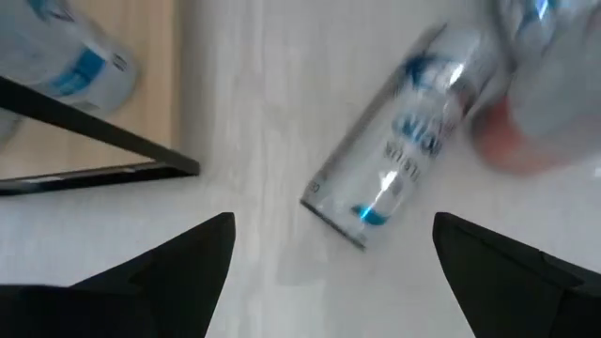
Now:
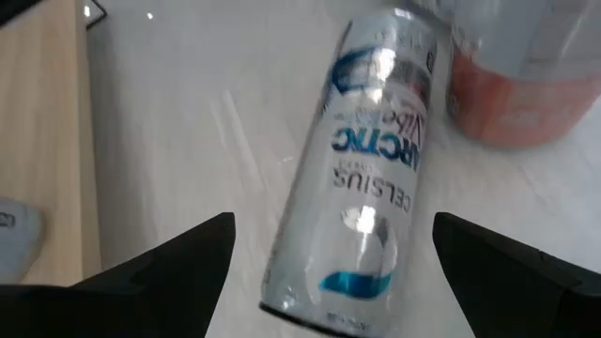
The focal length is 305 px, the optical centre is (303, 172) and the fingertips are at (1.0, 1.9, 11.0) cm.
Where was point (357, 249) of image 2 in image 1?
[376, 194]
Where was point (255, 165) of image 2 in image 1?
[322, 104]
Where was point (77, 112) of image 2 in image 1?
out of view
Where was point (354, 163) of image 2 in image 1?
[402, 144]
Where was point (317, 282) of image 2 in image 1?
[347, 204]
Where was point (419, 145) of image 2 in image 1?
[443, 145]
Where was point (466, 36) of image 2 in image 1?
[518, 87]
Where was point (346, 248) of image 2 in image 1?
[372, 192]
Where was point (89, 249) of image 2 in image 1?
[173, 117]
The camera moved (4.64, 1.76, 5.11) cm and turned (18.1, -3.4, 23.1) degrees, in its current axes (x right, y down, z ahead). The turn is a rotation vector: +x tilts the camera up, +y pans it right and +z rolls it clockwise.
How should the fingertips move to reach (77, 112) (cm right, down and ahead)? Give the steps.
In image 1: out of view, so can't triangulate
Estimated depth ~ 23.7 cm
Right of the camera ~ -17.8 cm
Down from the camera ~ -4.7 cm
From the fingertips = (right, down, depth) - fingertips = (-17.8, -4.7, 23.7) - (1.0, 1.9, 11.0) = (-18.8, -6.6, 12.7) cm
Would the fingertips close on that exact spot? no
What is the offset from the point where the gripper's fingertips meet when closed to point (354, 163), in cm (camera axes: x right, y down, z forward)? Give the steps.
In image 1: (402, 144)
Lens distortion: small
Corrected for the turn = (402, 144) rotated by (-18.1, 3.4, -23.1) degrees = (422, 198)
Parallax in x = 422 - 354 = 68 px
Pixels from centre = 422 - 303 = 119 px
Depth = (focal length * move right - pixels from centre * move ahead) / parallax = (305 * 4.64 - 119 * 5.11) / 68 = (1415.2 - 608.09) / 68 = 807.11 / 68 = 11.9 cm
Right of the camera = (x - centre x) * depth / focal length = (354 - 303) * 11.9 / 305 = 2.0 cm
Down from the camera = (y - centre y) * depth / focal length = (163 - 172) * 11.9 / 305 = -0.4 cm
From the fingertips = (right, down, depth) - fingertips = (2.0, -0.4, 11.9) - (1.0, 1.9, 11.0) = (1.0, -2.3, 0.9) cm
Would the fingertips close on that exact spot? no
